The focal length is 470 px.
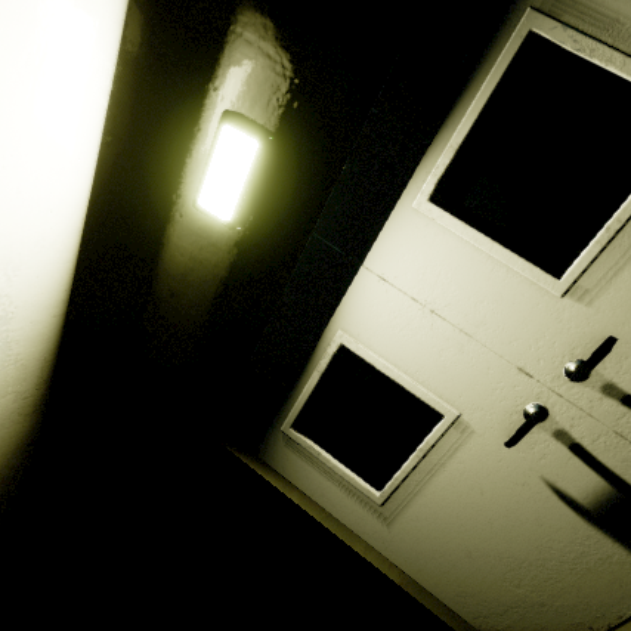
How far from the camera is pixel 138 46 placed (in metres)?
2.32

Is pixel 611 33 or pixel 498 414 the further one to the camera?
pixel 498 414

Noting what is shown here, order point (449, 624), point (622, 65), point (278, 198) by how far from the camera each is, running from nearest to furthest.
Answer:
point (622, 65) < point (278, 198) < point (449, 624)

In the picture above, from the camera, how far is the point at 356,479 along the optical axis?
2.82 metres

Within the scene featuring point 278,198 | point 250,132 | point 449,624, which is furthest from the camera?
point 449,624

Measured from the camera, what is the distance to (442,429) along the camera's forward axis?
98.7 inches

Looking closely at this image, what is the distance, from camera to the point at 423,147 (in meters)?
2.27

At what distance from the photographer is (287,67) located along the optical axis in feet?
7.62

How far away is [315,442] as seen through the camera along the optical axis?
2918 millimetres

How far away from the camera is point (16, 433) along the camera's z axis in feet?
9.93

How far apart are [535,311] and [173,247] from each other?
1.98 m

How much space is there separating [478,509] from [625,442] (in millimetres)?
805

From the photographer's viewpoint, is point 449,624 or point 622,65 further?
point 449,624

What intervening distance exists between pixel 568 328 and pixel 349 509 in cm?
166

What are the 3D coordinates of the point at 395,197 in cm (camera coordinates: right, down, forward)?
(38, -55, 236)

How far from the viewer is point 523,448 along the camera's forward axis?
2369mm

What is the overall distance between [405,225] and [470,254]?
34 cm

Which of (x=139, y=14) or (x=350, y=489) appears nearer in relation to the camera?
(x=139, y=14)

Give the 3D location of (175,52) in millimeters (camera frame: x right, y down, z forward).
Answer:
(-704, -1291, 2521)

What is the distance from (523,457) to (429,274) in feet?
3.45

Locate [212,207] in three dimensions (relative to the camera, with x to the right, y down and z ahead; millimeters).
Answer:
(-523, -528, 2448)

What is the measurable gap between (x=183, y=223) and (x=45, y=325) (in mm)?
1014

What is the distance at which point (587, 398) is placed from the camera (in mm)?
2201
